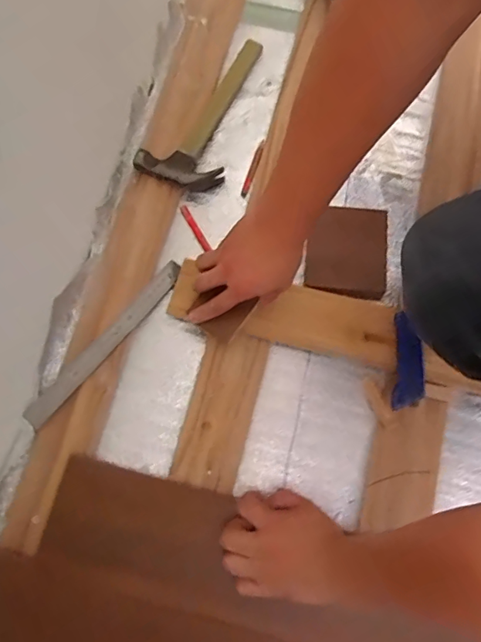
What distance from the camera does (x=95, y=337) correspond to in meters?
0.609

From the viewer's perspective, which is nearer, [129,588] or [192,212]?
[129,588]

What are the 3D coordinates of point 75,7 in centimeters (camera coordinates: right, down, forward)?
(-30.8, -58.6, 84.5)

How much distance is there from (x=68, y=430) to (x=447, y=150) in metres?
0.659

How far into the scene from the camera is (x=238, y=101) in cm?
70.2

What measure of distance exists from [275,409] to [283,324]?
0.360 feet

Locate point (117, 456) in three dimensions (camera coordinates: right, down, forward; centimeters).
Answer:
(-15.5, 17.1, 56.9)

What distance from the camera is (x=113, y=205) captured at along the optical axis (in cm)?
64.7

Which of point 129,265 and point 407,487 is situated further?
point 129,265

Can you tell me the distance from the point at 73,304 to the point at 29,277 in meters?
0.067

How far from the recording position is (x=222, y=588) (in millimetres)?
484

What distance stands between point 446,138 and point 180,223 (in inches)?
16.21

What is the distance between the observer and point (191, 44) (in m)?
0.733

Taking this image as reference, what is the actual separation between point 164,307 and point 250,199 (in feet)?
0.670

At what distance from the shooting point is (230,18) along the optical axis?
757 millimetres

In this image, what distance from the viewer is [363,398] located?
573mm

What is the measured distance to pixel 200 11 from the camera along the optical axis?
2.440 ft

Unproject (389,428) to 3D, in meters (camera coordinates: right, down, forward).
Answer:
(0.185, 0.133, 0.559)

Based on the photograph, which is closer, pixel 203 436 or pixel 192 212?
pixel 203 436

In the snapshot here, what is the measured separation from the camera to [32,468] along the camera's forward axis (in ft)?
1.796
